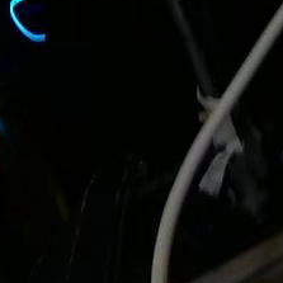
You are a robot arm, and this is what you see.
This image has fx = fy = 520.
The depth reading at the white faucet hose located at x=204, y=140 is 0.382 m.
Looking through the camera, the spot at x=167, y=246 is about 0.351 m away.
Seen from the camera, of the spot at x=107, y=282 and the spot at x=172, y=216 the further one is the spot at x=172, y=216.
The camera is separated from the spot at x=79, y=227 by 0.082 m.
